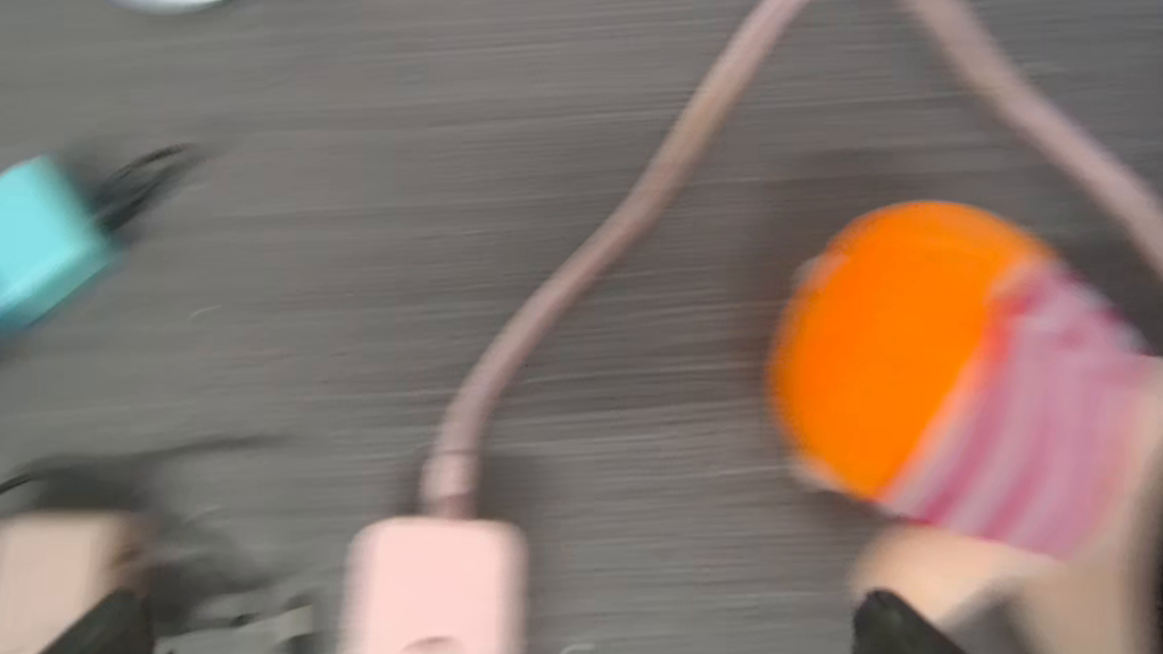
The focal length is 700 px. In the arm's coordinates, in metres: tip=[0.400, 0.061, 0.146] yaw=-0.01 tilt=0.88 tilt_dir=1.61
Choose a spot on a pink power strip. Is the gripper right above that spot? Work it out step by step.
Pink power strip: at (433, 646)
Spot straight below the gripper: (553, 585)
Offset right in the picture ≈ -0.032 m
Offset up in the picture ≈ -0.013 m
Picture right, in the arm's axes = (cos(yaw), sin(yaw)) = (cos(-0.01), sin(-0.01)) = (1.000, -0.010)
Picture up, in the arm's axes = (-sin(yaw), cos(yaw)) = (0.010, 1.000)
Move = offset right × picture right + offset up × picture up = -0.032 × (1.000, -0.010) + (-0.013) × (0.010, 1.000) = (-0.032, -0.013) m
Target = tip + move = (0.400, 0.061) + (-0.032, -0.013) = (0.368, 0.048) m
Length of the move = √((-0.032)² + (-0.013)²) = 0.035 m
Lined up (within 0.02 m)? 0.035 ≥ 0.02, so no
